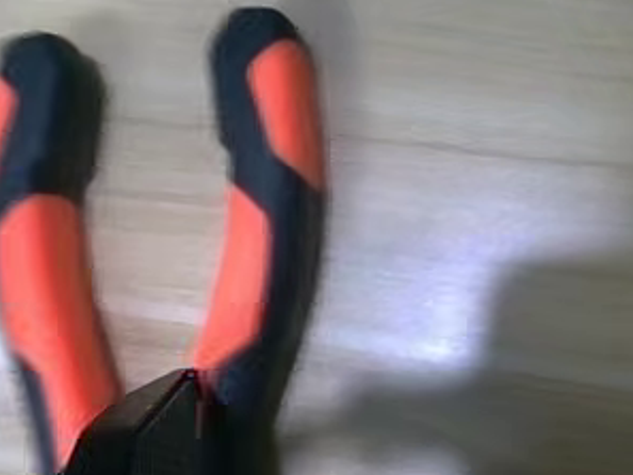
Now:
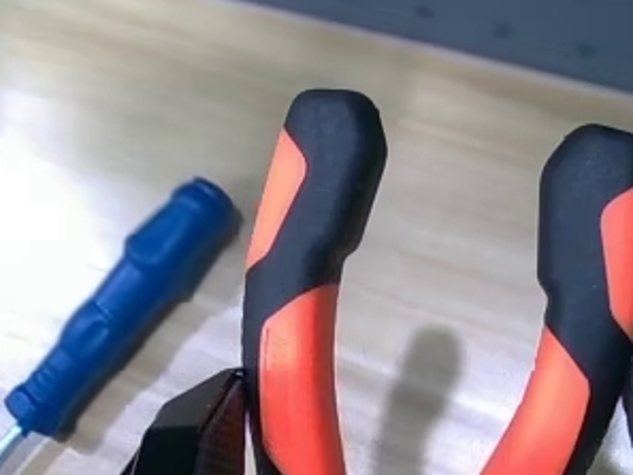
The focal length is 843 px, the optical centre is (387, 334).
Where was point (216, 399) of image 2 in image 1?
on the gripper
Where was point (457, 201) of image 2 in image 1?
[148, 19]
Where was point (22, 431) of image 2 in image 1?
out of view
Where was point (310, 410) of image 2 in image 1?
moved
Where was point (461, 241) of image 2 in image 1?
[168, 82]
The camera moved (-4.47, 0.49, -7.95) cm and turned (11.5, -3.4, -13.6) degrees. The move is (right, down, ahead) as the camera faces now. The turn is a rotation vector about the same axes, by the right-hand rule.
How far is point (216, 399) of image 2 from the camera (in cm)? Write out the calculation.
Match in image 1: it moves with the camera, so can't triangulate
Depth ≈ 11.3 cm
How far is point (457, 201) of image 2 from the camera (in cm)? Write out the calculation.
Match in image 1: (148, 19)
Lens distortion: small
Without the rotation = (148, 19) rotated by (-11.5, 3.4, 13.6) degrees = (268, 164)
Disparity in x = 268 - 457 = -189 px
Pixels from centre = 268 - 387 = -119 px
Depth = (focal length · move right - pixels from centre · move ahead) / disparity = (843 · (-4.47) - (-119) · (-7.95)) / (-189) = (-3768.21 - 946.05) / (-189) = -4714.26 / (-189) = 24.9 cm
